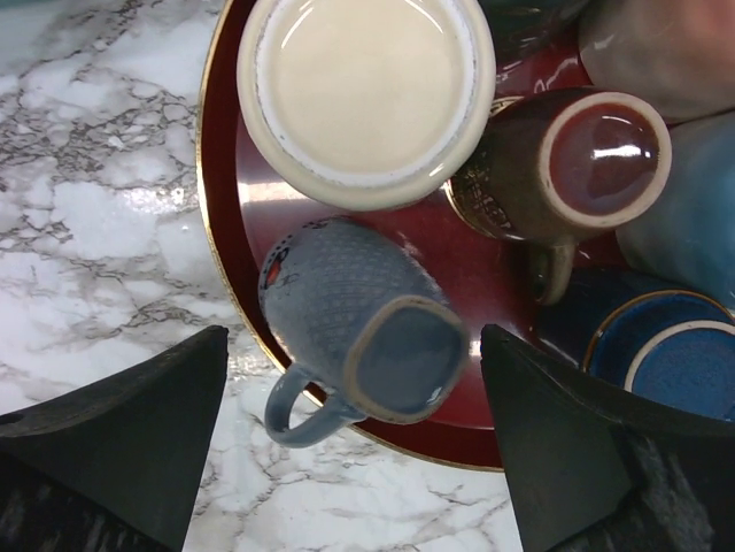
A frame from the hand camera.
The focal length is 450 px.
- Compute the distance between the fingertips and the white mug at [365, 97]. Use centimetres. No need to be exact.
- Estimated at 8cm.
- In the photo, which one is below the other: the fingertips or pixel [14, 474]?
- In the photo, pixel [14, 474] is below the fingertips.
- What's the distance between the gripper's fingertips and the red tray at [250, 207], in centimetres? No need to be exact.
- About 11cm.
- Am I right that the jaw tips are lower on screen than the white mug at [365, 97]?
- Yes.
